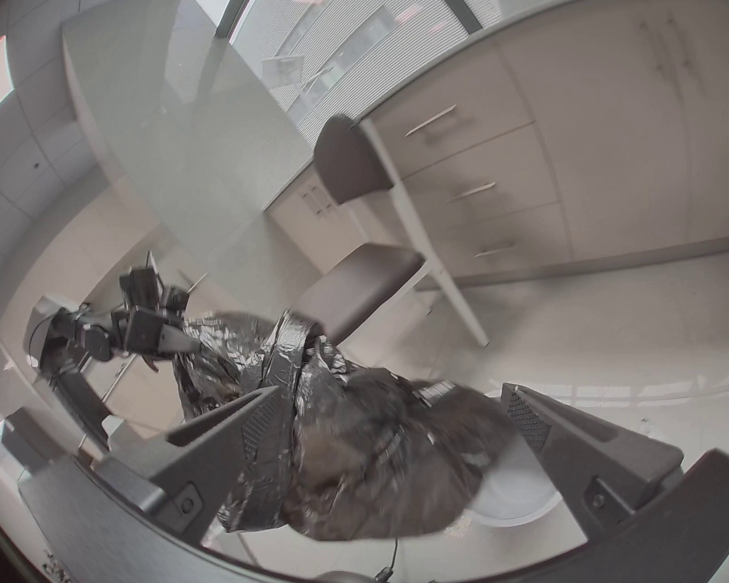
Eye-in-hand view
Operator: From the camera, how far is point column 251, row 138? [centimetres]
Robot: 111.8 cm
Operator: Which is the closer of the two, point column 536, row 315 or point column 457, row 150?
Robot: point column 457, row 150
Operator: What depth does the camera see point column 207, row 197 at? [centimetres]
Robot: 98.7 cm
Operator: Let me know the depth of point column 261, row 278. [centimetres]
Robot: 117.6 cm
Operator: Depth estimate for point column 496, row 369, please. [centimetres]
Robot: 63.9 cm
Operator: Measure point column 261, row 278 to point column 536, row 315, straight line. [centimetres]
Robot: 123.8 cm
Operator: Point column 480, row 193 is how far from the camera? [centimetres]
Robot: 57.7 cm
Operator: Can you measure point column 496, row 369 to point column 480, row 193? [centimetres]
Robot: 53.5 cm
